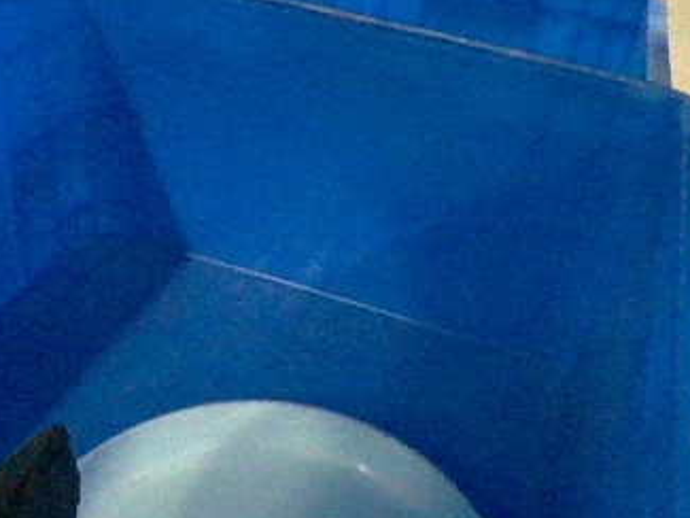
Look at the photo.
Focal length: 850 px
* **distant one of the surface at <9, 504>, the surface at <204, 253>:** The surface at <204, 253>.
* **distance camera to the surface at <661, 313>:** 0.276 meters.
* **the blue tray near <393, 357> → the surface at <204, 253> length:** 0.132 meters.
* **range the surface at <274, 342> to the surface at <661, 313>:** 0.230 meters.
* **nearer of the surface at <640, 153> and the surface at <274, 342>:** The surface at <640, 153>.
